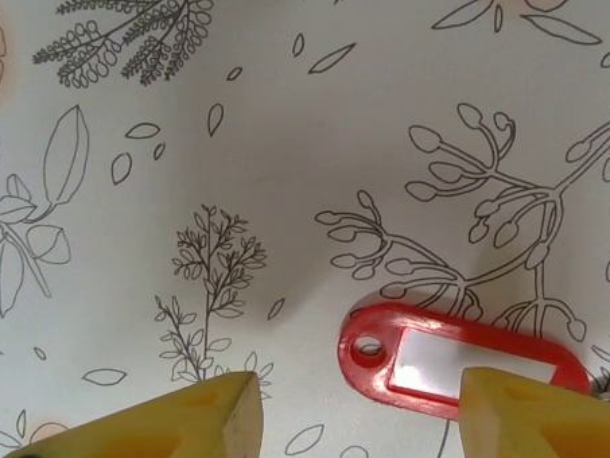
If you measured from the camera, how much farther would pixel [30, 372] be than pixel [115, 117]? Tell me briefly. By about 0.9 inches.
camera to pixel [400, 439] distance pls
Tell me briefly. Approximately 4.4 inches.
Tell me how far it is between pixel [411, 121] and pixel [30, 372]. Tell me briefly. approx 3.9 inches
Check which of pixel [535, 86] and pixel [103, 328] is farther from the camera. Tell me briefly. Pixel [103, 328], by depth.
